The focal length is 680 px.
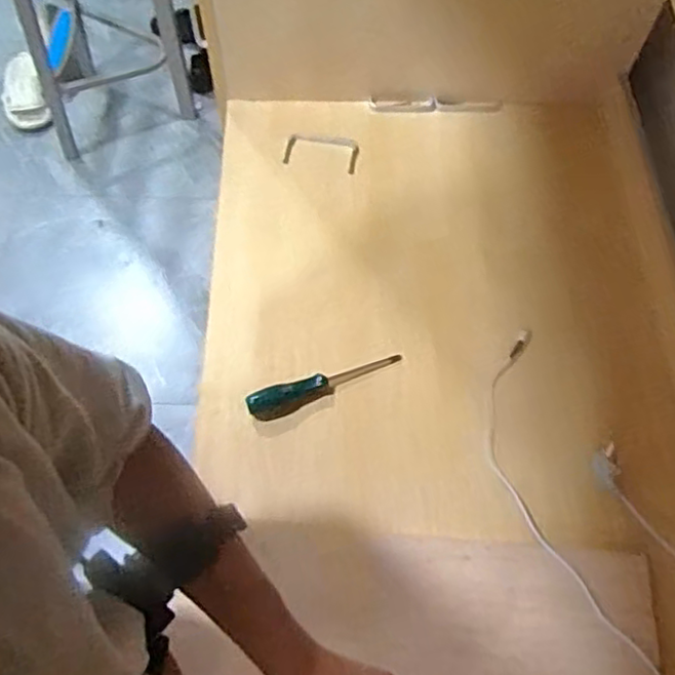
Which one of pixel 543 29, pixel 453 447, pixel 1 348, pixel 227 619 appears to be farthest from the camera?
pixel 543 29

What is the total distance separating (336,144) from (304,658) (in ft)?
2.32

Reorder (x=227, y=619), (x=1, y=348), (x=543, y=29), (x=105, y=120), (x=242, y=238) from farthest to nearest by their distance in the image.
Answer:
(x=105, y=120) → (x=543, y=29) → (x=242, y=238) → (x=227, y=619) → (x=1, y=348)

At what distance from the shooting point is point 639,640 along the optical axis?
689 mm

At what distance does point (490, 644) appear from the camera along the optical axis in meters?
0.68

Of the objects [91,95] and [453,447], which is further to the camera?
[91,95]

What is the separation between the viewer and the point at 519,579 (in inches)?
27.70

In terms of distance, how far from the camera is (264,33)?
1.17 meters

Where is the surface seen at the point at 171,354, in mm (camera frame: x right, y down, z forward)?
(-383, 39, 1588)

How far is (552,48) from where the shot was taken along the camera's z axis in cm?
105.6

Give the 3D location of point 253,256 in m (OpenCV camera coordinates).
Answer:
(-0.112, -0.108, 0.912)

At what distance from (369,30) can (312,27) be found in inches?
3.95

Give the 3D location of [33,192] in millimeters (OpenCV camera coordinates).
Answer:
(-826, -395, 1851)

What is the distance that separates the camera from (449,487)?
2.496 feet

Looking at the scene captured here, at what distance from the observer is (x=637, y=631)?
2.272ft

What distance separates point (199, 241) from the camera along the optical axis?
1.75 meters

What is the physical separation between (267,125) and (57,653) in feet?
2.74

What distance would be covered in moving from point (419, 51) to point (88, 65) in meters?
1.05

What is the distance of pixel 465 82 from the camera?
1.15 meters

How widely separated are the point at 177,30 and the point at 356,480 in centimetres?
169.6

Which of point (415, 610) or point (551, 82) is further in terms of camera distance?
point (551, 82)

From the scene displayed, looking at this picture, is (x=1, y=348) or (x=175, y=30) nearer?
(x=1, y=348)

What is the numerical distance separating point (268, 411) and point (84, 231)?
1203 mm
